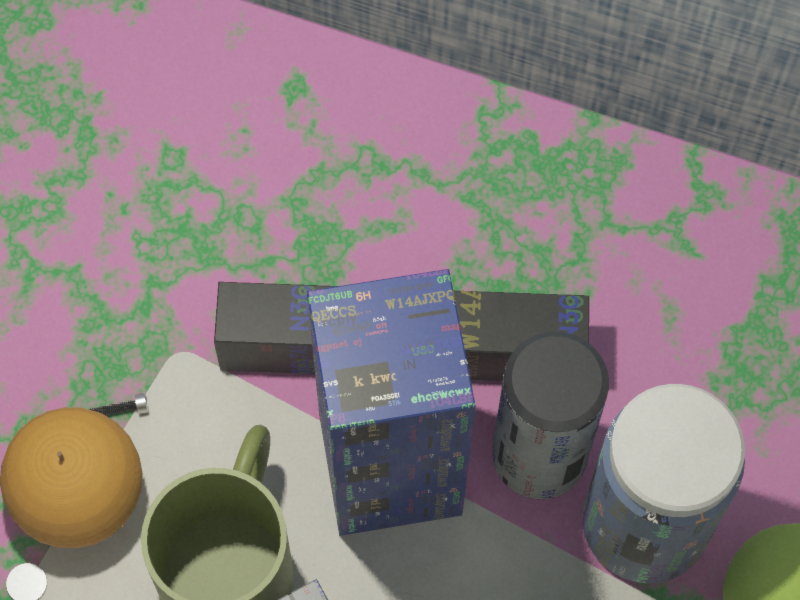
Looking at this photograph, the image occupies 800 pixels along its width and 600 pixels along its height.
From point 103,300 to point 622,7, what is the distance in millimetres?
393

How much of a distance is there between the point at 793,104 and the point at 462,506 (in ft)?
1.355

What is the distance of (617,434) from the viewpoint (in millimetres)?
1049

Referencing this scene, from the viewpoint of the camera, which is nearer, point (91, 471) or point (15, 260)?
point (91, 471)

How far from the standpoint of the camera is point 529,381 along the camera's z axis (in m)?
1.072

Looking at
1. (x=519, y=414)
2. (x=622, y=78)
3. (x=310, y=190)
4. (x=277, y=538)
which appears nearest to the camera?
(x=519, y=414)

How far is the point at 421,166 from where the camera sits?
1.261 meters

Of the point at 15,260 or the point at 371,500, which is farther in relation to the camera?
the point at 15,260

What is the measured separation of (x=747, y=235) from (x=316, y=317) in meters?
0.336

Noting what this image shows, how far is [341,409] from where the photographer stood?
1.000 metres

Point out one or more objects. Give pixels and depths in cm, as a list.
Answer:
- box (392, 399): 100.2 cm
- bolt (128, 405): 119.9 cm

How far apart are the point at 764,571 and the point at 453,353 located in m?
0.223

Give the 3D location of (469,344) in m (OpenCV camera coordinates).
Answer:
(0.038, 0.024, 1.170)

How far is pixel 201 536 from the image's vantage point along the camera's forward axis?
1.177 meters

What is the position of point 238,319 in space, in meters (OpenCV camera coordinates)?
(-0.088, 0.011, 1.174)

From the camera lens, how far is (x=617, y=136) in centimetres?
126.8

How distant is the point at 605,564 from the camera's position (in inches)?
45.89

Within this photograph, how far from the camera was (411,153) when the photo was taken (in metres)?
1.264
